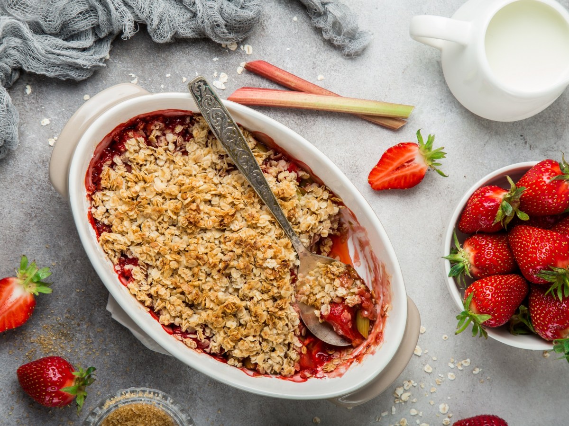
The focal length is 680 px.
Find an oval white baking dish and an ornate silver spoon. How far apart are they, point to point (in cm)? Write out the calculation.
Oval white baking dish: at (294, 146), depth ≈ 45.9 cm
Ornate silver spoon: at (265, 194), depth ≈ 46.1 cm
Gap across the image ≈ 3.8 cm
Depth gap = 46.1 - 45.9 = 0.2 cm
Distance = √(gap across the image² + depth gap²) = √(3.8² + 0.2²) = 3.8 cm
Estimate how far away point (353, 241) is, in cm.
49.9
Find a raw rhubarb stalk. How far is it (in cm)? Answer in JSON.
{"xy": [318, 102], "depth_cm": 51.0}
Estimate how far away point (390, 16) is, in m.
0.529
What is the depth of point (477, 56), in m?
0.475
